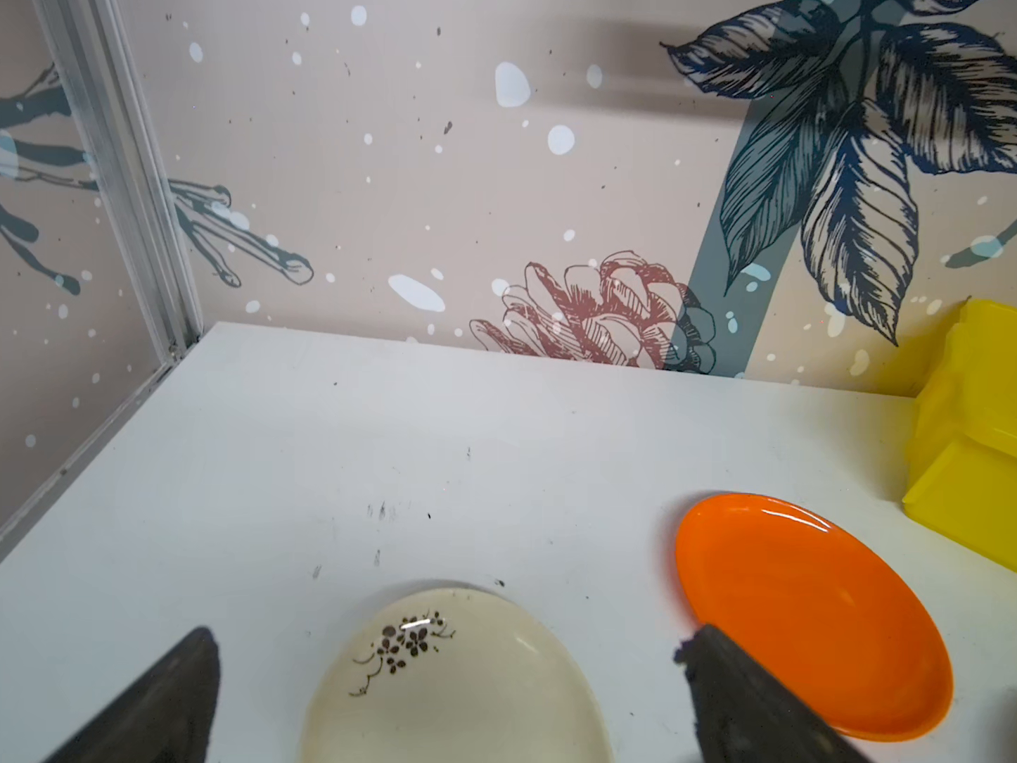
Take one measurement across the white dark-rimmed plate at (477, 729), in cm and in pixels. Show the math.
Real size: about 14.8 cm
Edges: (313, 699), (593, 699)
Apparent size = 593 - 313 = 280 px
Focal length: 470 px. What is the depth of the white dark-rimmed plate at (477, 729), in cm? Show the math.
Distance from the camera = focal length * real size / apparent size = 470 * 14.8 / 280 = 24.8 cm
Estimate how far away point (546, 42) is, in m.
0.385
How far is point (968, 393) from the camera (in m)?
0.339
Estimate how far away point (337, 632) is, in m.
0.285
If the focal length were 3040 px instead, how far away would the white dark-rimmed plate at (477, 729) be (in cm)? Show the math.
Distance from the camera = focal length * real size / apparent size = 3040 * 14.8 / 280 = 160.7 cm
